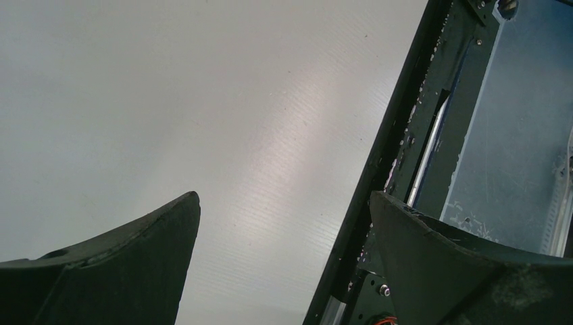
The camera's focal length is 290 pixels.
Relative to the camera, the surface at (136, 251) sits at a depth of nine centimetres.
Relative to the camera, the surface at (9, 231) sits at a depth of nineteen centimetres.
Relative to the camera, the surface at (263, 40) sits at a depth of twenty-eight centimetres.
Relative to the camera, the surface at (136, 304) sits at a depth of nine centimetres.
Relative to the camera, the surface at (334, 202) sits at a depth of thirty-two centimetres.
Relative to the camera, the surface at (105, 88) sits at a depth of twenty-one centimetres.
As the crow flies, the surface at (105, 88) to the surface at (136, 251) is eighteen centimetres.
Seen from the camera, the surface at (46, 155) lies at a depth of twenty centimetres.
